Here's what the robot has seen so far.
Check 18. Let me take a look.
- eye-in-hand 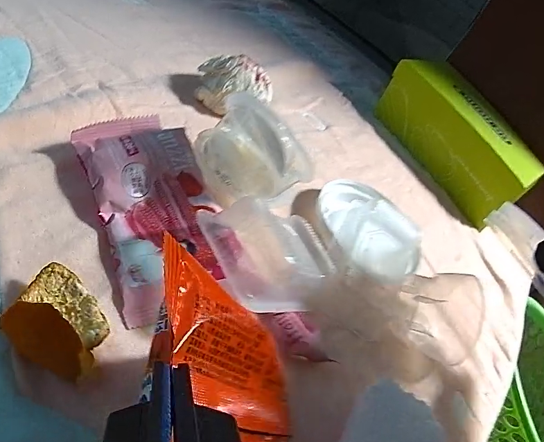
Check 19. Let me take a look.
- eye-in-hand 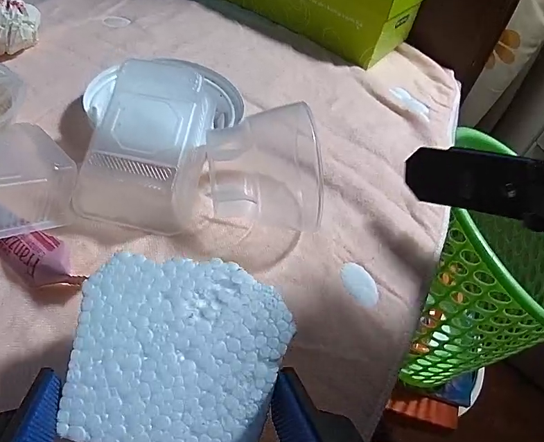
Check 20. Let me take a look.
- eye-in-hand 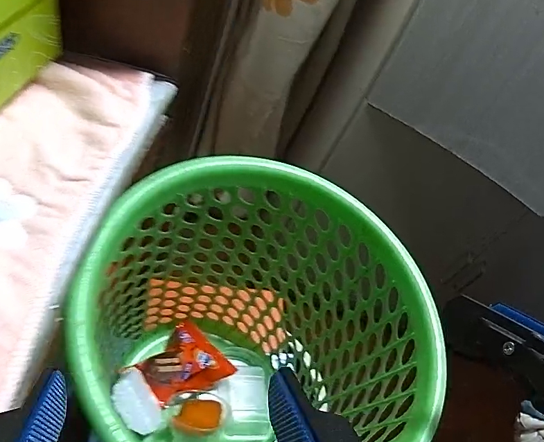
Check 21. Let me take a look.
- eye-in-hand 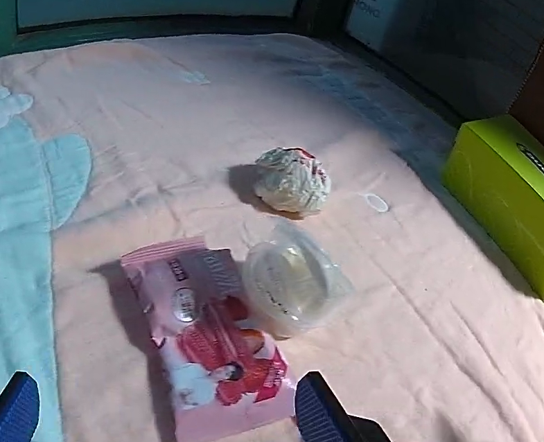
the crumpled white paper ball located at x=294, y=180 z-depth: 0.350 meters
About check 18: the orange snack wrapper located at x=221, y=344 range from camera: 0.139 meters
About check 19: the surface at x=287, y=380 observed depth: 0.111 meters
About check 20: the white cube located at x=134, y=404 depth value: 0.363 meters
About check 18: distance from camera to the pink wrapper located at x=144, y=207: 0.232 meters
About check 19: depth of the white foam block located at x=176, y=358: 0.112 meters
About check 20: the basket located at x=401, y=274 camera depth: 0.342 meters
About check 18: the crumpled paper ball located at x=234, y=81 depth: 0.338 meters
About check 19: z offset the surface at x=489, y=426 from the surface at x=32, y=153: 0.717 meters
